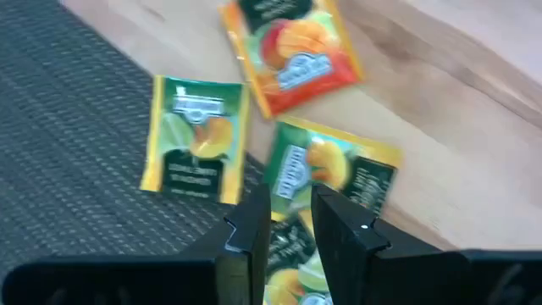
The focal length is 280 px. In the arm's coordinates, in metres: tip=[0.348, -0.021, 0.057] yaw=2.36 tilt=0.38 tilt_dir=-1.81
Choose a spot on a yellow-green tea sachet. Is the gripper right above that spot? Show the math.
Yellow-green tea sachet: pixel (331, 172)
Where the gripper would land: (306, 176)
Error right in the picture ≈ 0.015 m
Error up in the picture ≈ 0.002 m
Picture right, in the arm's axes = (cos(yaw), sin(yaw)) = (cos(2.36), sin(2.36)) = (-0.710, 0.704)
Picture up, in the arm's axes = (-sin(yaw), cos(yaw)) = (-0.704, -0.710)
Move = error right * picture right + error up * picture up = 0.015 * (-0.710, 0.704) + 0.002 * (-0.704, -0.710) = (-0.012, 0.009) m
Goal = tip + move = (0.348, -0.021) + (-0.012, 0.009) = (0.336, -0.012) m
Length of the move = sqrt((-0.012)^2 + 0.009^2) = 0.015 m
Lined up (within 0.02 m)? 0.015 < 0.02, so yes
